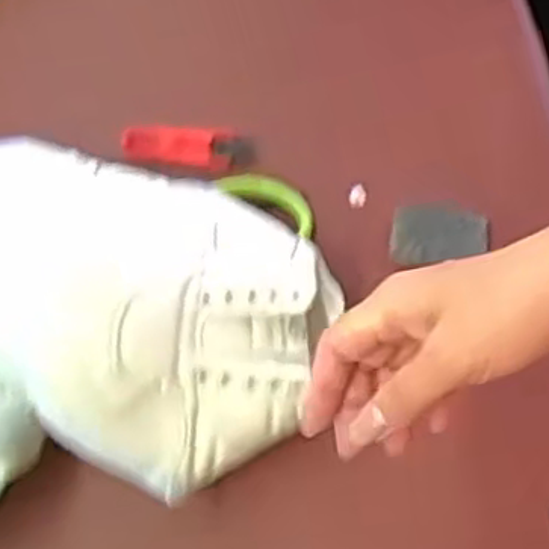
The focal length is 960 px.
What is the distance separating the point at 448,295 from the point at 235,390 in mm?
194

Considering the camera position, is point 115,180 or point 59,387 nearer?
point 59,387

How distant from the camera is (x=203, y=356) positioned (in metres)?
0.57

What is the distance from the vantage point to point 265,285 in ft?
1.92

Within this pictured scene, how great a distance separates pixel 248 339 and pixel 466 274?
185 millimetres

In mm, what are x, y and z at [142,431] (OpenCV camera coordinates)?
(-75, 90, 565)

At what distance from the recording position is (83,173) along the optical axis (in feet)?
2.06

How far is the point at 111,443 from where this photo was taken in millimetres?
565

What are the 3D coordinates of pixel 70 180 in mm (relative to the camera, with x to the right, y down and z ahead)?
(-129, -60, 621)

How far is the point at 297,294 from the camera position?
0.59 meters

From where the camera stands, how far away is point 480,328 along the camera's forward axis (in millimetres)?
405

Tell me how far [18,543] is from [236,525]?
155 millimetres

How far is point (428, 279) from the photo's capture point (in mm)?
433

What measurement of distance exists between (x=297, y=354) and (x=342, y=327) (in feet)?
0.45

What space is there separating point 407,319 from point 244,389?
0.17 metres

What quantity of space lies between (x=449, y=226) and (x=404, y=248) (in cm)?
3.6

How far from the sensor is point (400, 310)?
0.43m

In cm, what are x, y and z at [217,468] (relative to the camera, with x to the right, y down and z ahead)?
(-3.4, 11.8, 59.3)

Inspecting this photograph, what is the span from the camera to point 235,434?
58.4cm
